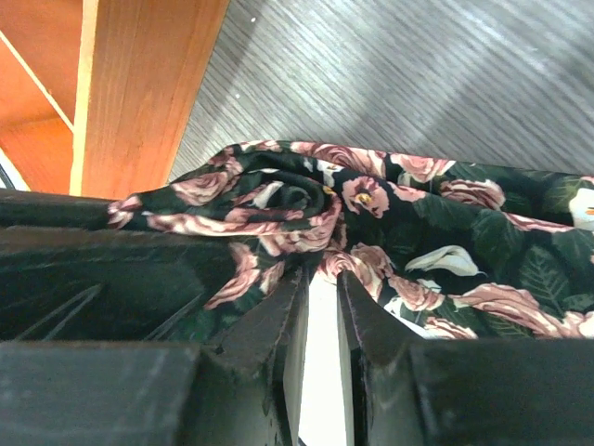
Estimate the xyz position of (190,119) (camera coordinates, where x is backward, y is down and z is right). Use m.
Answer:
(-0.191, -0.048, -0.049)

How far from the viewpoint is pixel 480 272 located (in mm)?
109

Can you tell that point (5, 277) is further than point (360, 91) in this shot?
No

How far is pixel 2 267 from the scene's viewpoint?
0.249 feet

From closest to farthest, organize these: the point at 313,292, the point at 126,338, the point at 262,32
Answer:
the point at 126,338 < the point at 262,32 < the point at 313,292

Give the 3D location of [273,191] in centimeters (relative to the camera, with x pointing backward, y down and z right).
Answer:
(-13.4, -1.0, -0.7)

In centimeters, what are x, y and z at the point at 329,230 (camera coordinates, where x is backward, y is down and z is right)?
(-12.9, 0.3, 1.1)

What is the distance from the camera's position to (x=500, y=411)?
0.029m

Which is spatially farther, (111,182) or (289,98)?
(111,182)

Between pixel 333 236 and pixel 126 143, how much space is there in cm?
10.1

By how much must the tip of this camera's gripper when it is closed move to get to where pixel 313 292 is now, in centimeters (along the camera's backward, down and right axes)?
(-3.1, 1.1, -0.2)

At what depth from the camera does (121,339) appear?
10.0cm

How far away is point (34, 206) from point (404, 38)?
0.104m

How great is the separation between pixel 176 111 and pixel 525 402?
0.587 feet

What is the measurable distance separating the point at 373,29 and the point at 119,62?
0.085 m

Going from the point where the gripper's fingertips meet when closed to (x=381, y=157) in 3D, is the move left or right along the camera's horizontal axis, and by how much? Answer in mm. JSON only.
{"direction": "right", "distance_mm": 18}

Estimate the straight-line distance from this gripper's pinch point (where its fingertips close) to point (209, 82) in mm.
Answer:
95

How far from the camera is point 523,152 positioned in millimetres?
102

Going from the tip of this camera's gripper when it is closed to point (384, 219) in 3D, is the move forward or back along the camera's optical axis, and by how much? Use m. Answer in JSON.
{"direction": "back", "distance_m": 0.022}

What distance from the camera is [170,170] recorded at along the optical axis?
21.8cm

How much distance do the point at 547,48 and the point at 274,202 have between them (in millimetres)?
86

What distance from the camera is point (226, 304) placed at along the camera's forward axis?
0.118m

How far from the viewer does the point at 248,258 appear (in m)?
0.118

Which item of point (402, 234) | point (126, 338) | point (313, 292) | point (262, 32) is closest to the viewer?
point (126, 338)

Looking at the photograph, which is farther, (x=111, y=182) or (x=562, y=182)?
(x=111, y=182)

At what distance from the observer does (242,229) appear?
4.48 inches

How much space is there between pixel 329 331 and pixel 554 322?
10.3 centimetres
